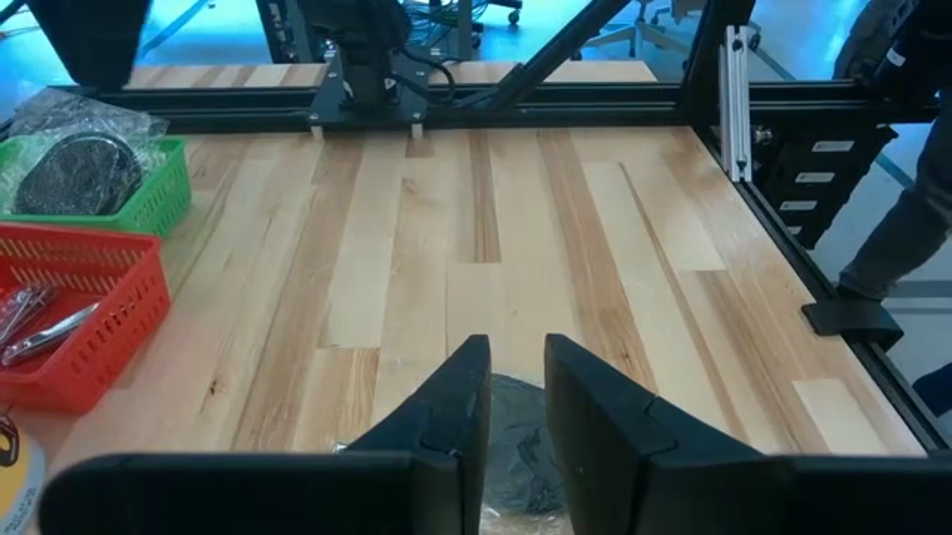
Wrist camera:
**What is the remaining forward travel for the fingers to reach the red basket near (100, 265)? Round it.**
22 centimetres

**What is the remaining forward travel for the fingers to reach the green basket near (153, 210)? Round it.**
27 centimetres

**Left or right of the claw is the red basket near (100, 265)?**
left

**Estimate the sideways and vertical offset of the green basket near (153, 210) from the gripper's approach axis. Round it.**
left: 27 centimetres, then down: 3 centimetres

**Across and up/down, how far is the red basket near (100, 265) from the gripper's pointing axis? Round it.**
left: 28 centimetres, then down: 5 centimetres

